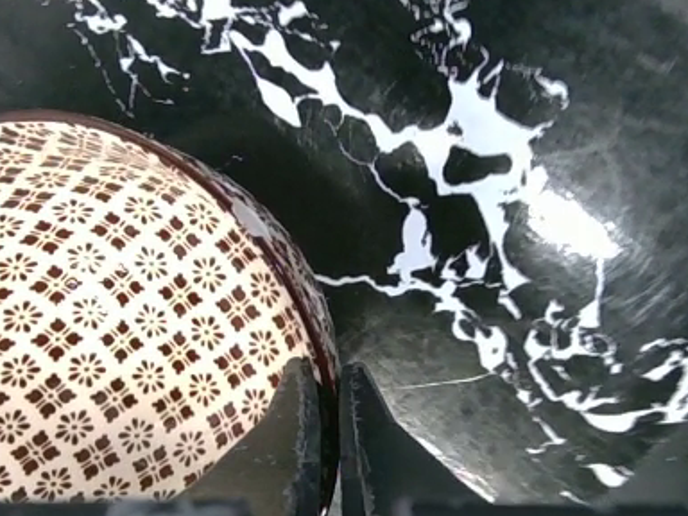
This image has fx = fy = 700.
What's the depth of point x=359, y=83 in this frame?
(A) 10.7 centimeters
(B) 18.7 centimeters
(B) 18.7 centimeters

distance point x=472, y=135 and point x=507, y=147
1.0 centimeters

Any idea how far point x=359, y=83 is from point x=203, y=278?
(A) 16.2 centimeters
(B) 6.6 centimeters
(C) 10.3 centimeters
(B) 6.6 centimeters

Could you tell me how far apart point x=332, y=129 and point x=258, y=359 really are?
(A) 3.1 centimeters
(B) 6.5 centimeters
(B) 6.5 centimeters

